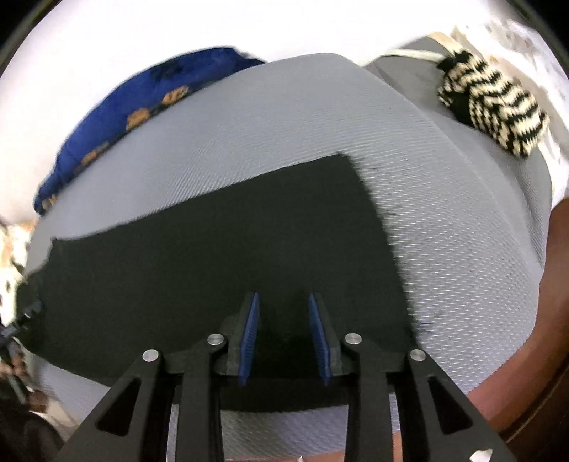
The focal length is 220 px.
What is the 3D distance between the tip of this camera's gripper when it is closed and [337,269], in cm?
4.4

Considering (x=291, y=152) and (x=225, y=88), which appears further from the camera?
(x=225, y=88)

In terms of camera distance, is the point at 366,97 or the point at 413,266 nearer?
the point at 413,266

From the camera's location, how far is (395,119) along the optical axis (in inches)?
8.13

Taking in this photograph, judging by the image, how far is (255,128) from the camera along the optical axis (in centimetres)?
24.5

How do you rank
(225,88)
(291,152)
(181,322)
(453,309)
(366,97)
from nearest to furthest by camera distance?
(453,309) < (181,322) < (291,152) < (366,97) < (225,88)

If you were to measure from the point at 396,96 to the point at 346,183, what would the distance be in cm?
19.9

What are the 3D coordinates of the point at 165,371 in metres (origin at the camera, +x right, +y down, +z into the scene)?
(-0.044, 0.049, 0.062)

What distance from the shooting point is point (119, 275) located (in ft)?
0.620

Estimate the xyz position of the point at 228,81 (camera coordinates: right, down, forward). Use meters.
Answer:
(-0.109, -0.324, 0.350)

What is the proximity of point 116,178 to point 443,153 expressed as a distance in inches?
18.79

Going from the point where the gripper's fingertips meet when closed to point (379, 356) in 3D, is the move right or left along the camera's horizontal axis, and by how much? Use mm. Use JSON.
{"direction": "right", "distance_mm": 35}

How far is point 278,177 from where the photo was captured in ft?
0.640

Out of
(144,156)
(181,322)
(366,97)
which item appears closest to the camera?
(181,322)

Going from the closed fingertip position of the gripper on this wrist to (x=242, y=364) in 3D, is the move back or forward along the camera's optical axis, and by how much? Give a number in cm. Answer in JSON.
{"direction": "back", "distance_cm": 6.1}

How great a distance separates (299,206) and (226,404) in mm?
162

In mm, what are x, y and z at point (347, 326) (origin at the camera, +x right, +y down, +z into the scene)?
(41, 53, 126)

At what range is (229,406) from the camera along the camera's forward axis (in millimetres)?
117

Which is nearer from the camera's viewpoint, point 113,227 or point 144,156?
point 113,227

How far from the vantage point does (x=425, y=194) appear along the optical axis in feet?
0.517

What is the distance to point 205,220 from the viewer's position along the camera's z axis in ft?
0.627

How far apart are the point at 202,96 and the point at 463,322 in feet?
1.654

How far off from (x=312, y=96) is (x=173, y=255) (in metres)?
0.269

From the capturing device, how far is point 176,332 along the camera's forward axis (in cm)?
14.8

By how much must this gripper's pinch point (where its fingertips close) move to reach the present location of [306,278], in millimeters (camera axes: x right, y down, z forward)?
(15, -11, 18)

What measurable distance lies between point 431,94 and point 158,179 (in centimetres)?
55.8

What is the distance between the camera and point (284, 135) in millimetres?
225
